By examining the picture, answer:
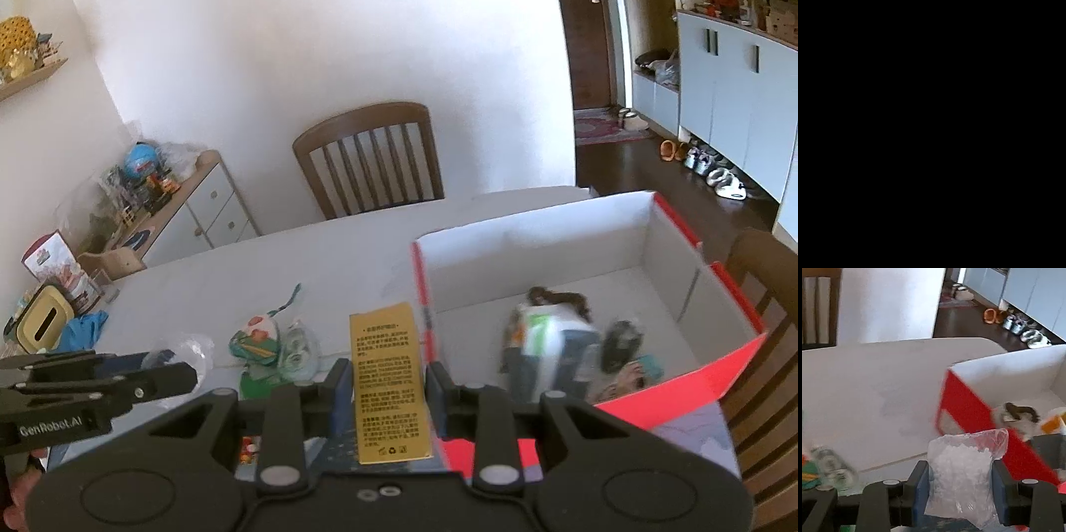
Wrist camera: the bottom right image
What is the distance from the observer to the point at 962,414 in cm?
38.9

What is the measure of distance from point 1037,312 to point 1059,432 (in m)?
2.279

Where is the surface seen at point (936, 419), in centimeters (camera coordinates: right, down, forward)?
(0.3, 3.0, 47.7)

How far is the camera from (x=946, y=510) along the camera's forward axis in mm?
139

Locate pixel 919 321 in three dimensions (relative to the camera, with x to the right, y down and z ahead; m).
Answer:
(-0.075, -0.393, 1.484)

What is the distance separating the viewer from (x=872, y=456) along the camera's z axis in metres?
0.400

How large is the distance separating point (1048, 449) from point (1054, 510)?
11.74 inches

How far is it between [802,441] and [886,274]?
3.370ft

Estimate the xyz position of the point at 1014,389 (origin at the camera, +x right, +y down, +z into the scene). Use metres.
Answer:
(0.140, -0.018, 0.516)

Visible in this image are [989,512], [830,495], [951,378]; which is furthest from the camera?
[951,378]

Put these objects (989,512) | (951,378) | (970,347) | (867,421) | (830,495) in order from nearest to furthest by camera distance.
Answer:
1. (830,495)
2. (989,512)
3. (951,378)
4. (867,421)
5. (970,347)

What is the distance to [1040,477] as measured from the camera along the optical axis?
29.0cm

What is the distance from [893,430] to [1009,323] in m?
2.340

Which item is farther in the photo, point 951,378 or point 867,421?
point 867,421

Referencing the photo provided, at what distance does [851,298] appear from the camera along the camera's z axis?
4.005 ft

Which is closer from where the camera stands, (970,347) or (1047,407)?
(1047,407)

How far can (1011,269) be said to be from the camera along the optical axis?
2.484 metres

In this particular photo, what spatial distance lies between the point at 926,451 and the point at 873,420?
9.5 cm

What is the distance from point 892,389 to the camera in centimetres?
51.6

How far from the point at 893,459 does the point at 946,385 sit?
12.3 cm

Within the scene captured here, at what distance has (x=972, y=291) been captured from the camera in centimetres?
301.5

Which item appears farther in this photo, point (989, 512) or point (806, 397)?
point (806, 397)

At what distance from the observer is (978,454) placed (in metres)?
0.148
